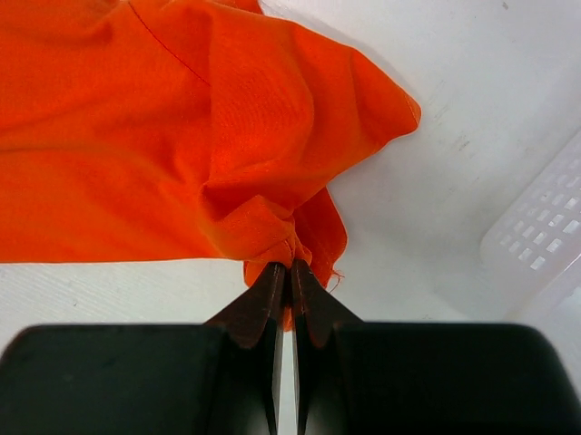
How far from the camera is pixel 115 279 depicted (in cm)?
24.8

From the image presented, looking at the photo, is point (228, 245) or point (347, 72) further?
point (347, 72)

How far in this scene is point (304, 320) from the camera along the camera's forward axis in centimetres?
8.4

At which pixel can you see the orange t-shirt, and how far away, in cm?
[226,154], 17.7 cm

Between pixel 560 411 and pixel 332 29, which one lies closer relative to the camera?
pixel 560 411

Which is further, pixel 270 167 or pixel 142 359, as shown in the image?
pixel 270 167

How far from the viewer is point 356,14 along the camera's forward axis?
0.193 metres

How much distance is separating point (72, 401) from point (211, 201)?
0.480 ft

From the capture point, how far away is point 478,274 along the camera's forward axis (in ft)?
0.806

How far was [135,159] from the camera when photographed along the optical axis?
0.213 m

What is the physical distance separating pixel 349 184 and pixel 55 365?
20.4cm

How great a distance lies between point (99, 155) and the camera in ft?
0.698

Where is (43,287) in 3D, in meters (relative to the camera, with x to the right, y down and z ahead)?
(-0.173, 0.051, 0.251)

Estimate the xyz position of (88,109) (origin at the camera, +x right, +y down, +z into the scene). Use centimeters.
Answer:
(-11.3, -6.1, 20.1)

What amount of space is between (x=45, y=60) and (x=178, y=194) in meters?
0.102

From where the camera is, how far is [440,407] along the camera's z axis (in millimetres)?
30

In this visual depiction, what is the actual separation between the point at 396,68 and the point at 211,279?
0.582 feet

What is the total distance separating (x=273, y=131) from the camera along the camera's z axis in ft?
0.564
